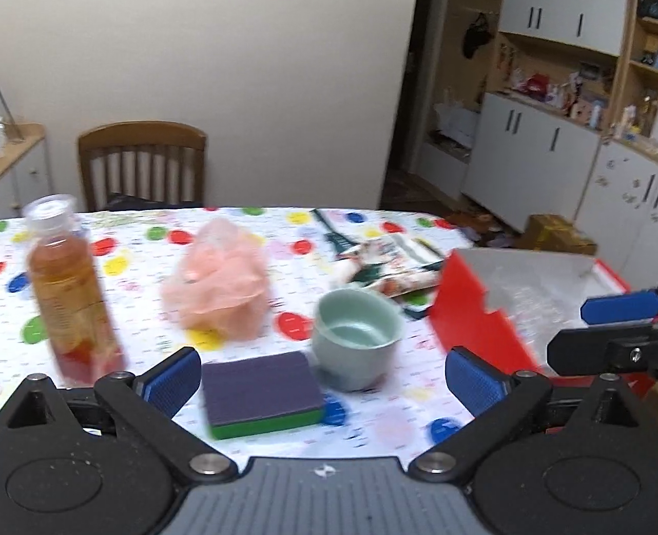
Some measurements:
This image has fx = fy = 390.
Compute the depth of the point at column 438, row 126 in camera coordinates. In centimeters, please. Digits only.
291.0
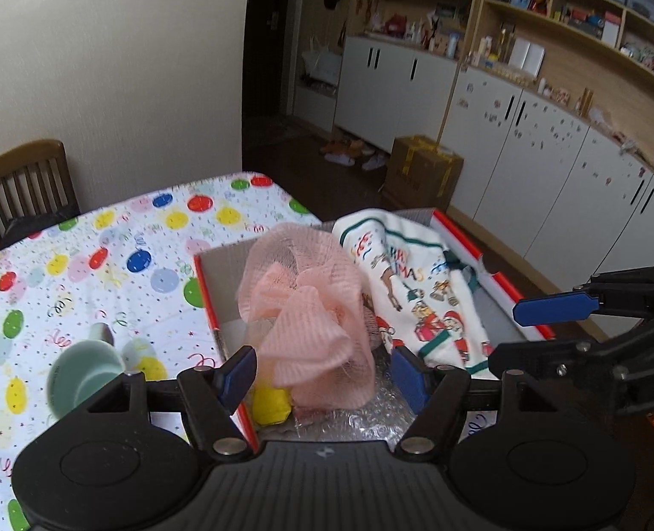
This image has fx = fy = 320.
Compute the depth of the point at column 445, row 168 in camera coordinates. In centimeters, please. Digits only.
158.6
